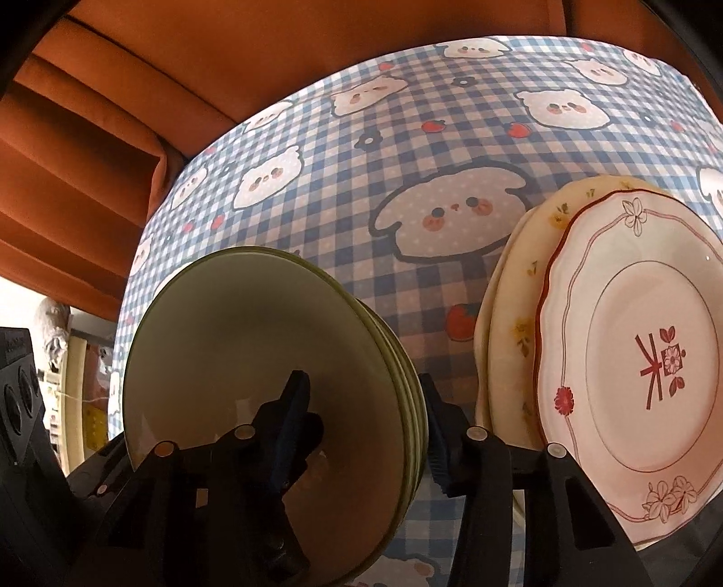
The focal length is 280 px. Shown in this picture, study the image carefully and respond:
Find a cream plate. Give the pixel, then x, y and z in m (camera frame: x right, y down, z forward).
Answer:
(510,316), at (0.064, 0.003, 0.105)

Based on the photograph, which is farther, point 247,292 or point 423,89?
point 423,89

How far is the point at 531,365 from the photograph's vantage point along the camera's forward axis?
0.10 meters

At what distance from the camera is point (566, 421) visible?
0.257ft

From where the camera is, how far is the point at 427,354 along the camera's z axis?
6.19 inches

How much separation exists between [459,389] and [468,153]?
0.18 metres

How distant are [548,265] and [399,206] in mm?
125

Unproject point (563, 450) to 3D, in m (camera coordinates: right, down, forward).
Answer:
(0.064, 0.044, 0.061)

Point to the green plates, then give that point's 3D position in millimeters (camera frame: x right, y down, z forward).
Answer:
[253,361], at (-49, 24, 122)

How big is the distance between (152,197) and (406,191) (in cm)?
51.7

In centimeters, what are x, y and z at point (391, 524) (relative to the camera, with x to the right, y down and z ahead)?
(0.9, 6.2, 6.2)

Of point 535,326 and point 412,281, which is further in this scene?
point 412,281

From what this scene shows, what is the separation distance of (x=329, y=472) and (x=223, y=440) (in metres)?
0.06

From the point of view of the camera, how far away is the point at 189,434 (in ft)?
0.36

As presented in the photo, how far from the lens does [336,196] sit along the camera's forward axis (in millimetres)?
224

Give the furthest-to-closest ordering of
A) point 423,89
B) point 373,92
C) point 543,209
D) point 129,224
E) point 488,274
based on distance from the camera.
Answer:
point 129,224, point 373,92, point 423,89, point 488,274, point 543,209

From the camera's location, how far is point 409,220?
189 millimetres

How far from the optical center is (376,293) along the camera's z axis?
182 mm

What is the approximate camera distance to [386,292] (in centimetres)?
18.0
